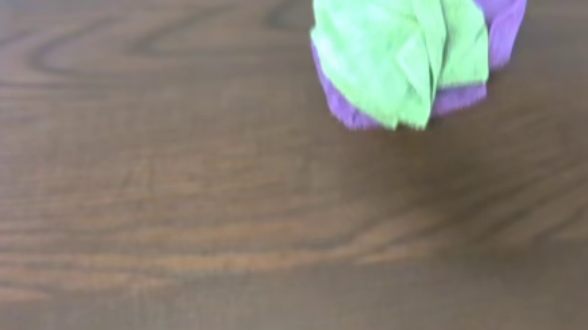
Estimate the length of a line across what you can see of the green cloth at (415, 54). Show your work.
Physical size: about 14.2 cm
Endpoints: (318, 54), (487, 54)
Apparent size = 487 - 318 = 169 px
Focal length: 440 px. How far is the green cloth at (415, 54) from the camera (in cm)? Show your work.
Distance from the camera = focal length * physical size / apparent size = 440 * 14.2 / 169 = 37.0 cm
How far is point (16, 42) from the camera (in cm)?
44.1
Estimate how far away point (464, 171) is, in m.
0.370
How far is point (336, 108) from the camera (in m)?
0.378
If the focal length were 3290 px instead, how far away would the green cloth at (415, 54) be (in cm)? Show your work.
Distance from the camera = focal length * physical size / apparent size = 3290 * 14.2 / 169 = 276.4 cm
